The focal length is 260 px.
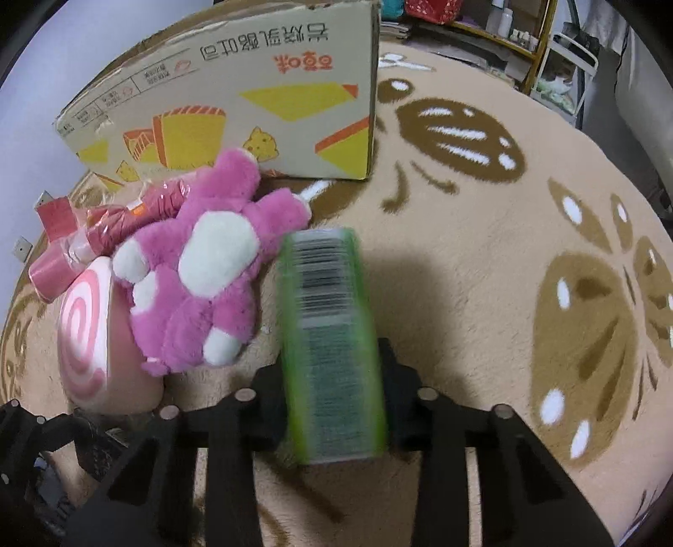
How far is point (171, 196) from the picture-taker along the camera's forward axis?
116 millimetres

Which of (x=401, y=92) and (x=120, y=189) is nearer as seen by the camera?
(x=120, y=189)

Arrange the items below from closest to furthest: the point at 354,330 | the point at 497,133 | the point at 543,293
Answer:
the point at 354,330 < the point at 543,293 < the point at 497,133

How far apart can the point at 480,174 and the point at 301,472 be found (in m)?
0.22

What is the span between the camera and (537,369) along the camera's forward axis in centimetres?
10.9

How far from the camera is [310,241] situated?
0.09 m

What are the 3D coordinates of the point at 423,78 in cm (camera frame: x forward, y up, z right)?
(21.6, 22.7, 9.9)

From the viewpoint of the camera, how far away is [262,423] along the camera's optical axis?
0.07 meters

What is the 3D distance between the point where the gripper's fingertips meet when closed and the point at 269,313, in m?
0.04

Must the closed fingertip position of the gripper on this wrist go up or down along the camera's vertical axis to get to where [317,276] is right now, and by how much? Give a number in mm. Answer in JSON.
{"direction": "up", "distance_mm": 37}

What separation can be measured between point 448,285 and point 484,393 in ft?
0.20

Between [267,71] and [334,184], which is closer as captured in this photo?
[267,71]

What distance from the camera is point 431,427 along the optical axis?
0.06 m

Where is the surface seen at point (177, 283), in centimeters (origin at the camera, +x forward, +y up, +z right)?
(9.8, -0.2, -6.9)

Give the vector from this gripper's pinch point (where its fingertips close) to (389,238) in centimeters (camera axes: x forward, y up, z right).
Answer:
(1.4, 5.9, 2.9)

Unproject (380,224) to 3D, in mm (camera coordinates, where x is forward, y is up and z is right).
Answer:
(147, 31, 26)

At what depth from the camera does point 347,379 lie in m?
0.07

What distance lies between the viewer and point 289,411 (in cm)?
7.1

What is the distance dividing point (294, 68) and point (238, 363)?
142 mm

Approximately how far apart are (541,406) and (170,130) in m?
0.27

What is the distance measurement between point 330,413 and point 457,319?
0.09 meters

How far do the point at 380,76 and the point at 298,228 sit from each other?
0.714 ft

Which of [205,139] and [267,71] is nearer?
[267,71]

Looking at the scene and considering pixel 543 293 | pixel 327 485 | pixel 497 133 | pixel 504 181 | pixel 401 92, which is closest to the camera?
pixel 327 485

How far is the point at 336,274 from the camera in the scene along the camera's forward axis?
0.08 meters

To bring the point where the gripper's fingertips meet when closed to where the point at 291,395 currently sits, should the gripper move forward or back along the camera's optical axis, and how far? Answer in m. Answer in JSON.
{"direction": "back", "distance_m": 0.058}

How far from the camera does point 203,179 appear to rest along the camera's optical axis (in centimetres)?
11.9
